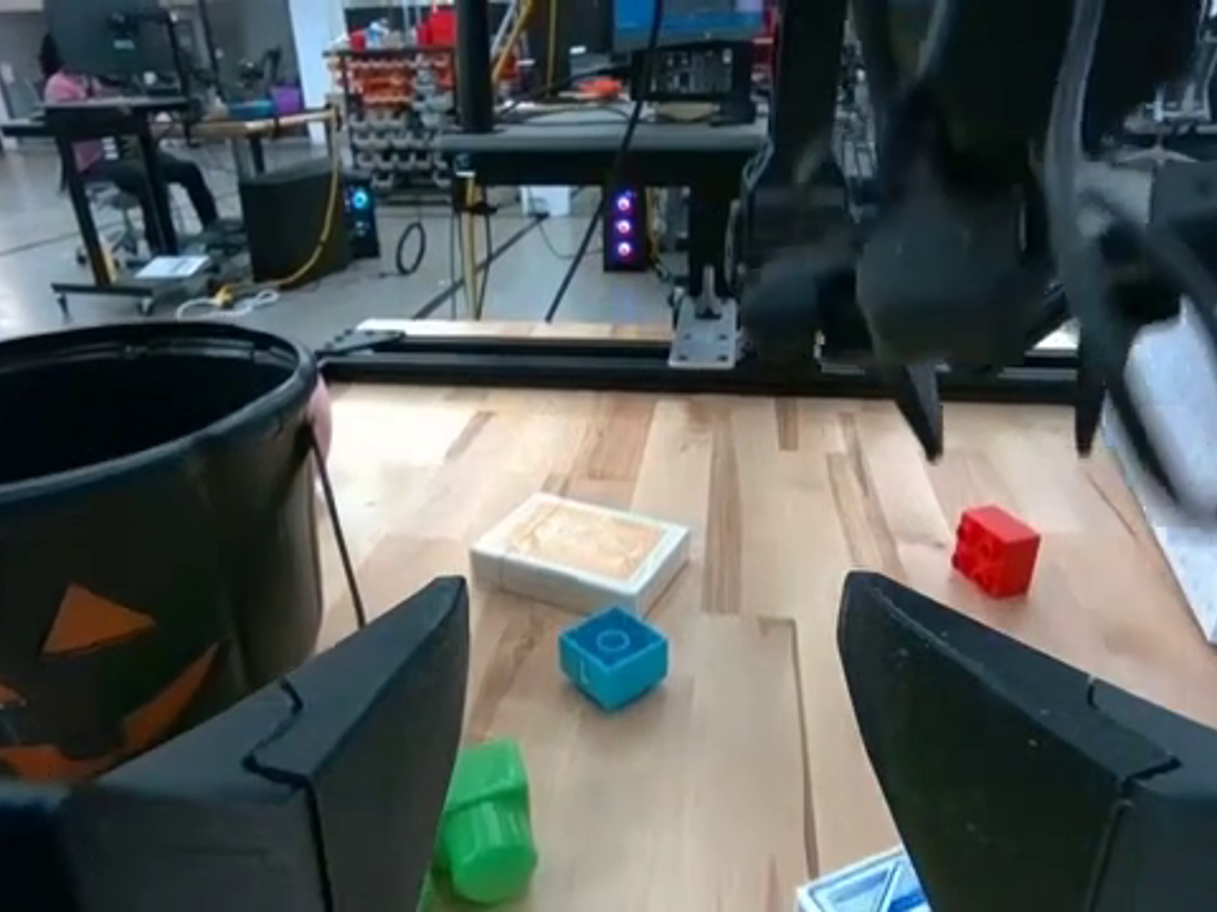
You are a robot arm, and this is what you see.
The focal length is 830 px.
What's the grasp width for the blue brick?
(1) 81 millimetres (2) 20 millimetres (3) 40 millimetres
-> 3
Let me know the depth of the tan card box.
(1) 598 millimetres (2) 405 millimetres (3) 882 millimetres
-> 2
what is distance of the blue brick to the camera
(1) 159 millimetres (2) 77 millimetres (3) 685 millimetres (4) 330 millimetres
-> 4
